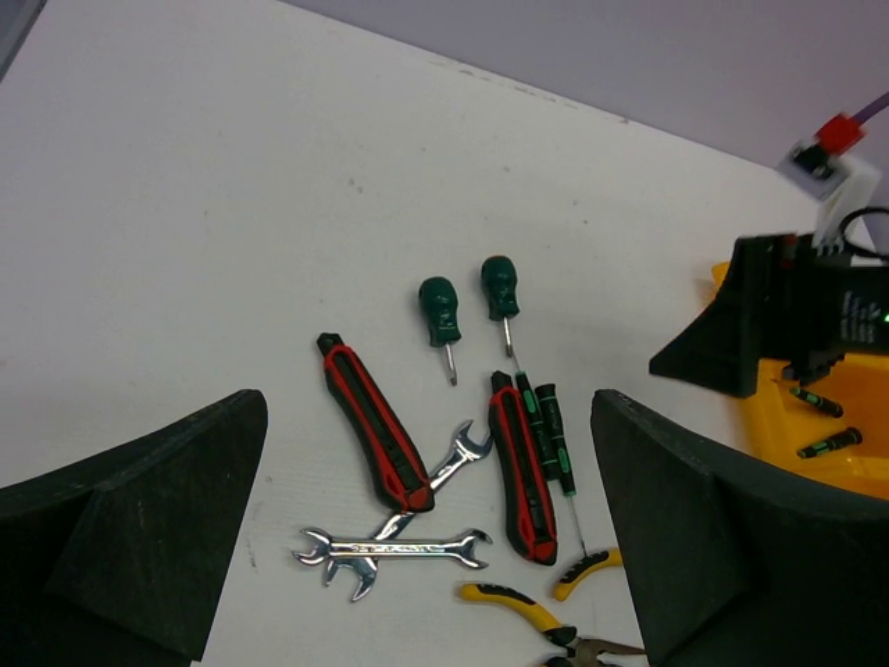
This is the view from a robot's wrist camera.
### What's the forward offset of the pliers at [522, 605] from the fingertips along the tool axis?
~0.7 inches.

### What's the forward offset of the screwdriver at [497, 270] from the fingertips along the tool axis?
~11.2 inches.

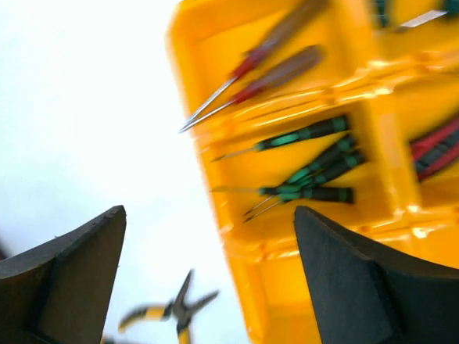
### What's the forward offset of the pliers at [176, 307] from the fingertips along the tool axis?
~1.8 inches.

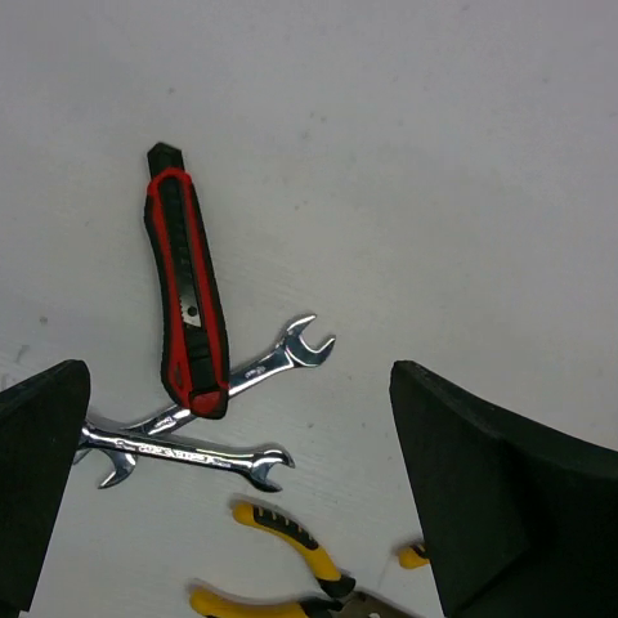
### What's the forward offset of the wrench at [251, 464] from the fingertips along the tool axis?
~1.7 inches.

